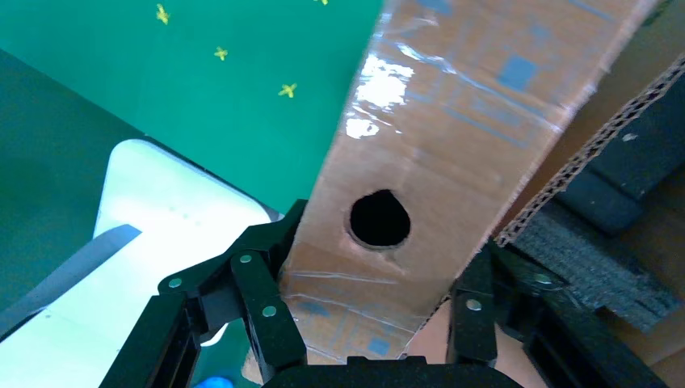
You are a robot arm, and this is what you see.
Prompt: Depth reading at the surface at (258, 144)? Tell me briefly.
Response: Somewhere near 36.8 cm.

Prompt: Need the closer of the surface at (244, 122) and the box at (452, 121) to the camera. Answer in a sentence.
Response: The box at (452, 121) is closest.

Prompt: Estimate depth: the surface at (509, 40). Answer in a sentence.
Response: It's about 7.8 cm away.

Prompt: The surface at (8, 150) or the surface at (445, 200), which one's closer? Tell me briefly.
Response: Should be the surface at (445, 200).

